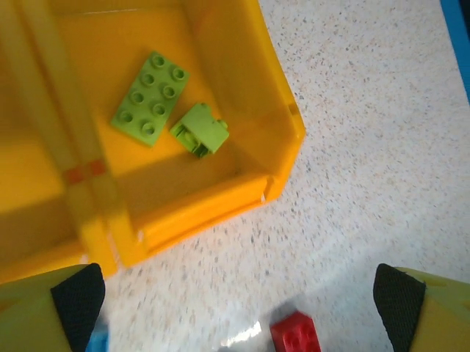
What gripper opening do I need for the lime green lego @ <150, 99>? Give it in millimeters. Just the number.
31
